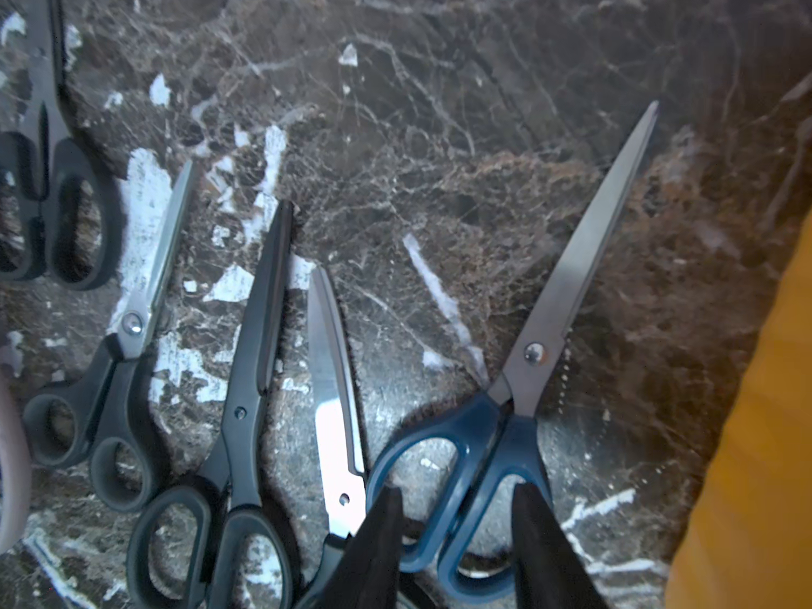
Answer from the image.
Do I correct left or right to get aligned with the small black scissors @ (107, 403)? left
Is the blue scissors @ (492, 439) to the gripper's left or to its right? right
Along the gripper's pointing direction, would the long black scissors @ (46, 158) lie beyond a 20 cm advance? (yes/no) no
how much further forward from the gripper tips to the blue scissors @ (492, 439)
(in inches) 1.2 in
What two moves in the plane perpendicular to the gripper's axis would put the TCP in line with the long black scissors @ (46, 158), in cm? left by 15.3 cm, up by 7.2 cm
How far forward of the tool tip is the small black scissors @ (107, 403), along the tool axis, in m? 0.047 m
